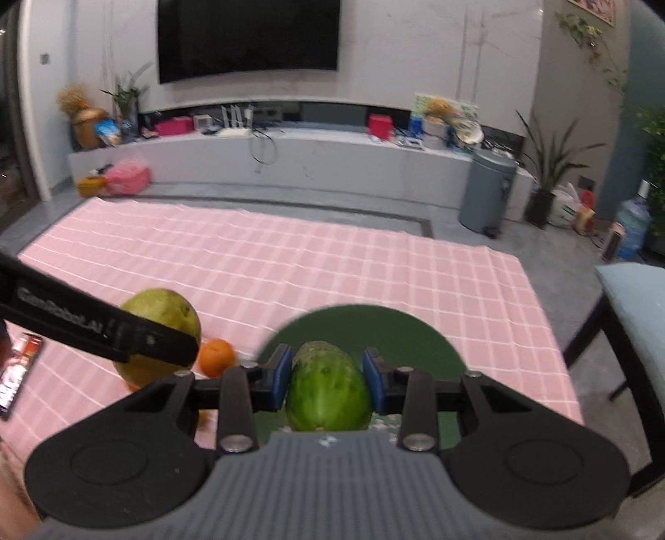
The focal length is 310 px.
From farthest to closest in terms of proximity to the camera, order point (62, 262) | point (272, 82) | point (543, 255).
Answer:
point (272, 82) > point (543, 255) > point (62, 262)

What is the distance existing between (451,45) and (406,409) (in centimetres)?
198.3

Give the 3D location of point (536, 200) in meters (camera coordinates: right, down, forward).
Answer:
(1.301, -0.500, 1.592)

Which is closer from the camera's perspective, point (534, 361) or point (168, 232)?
point (534, 361)

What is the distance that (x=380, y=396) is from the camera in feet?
0.318

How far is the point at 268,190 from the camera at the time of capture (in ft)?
5.811

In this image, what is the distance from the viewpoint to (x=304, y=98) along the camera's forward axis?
168.2 cm

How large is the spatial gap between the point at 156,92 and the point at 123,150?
49.7 cm

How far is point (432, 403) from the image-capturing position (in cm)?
7.3

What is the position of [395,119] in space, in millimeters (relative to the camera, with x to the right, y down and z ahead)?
(409, -995, 1714)

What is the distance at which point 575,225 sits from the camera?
1.653 m

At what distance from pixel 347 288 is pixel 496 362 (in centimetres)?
24.8

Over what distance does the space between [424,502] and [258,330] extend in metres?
0.382

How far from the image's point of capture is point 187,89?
1.688m

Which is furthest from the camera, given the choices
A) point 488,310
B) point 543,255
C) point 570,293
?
point 543,255

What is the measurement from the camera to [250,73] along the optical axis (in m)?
1.595

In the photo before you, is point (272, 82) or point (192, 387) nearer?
point (192, 387)

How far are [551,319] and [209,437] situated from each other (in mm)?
1306

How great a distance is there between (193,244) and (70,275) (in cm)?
28.3

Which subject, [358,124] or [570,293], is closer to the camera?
[570,293]

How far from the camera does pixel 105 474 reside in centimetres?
3.8

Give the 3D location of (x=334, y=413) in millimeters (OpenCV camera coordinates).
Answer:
(2, 43, 94)

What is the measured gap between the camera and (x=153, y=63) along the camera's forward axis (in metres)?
1.538
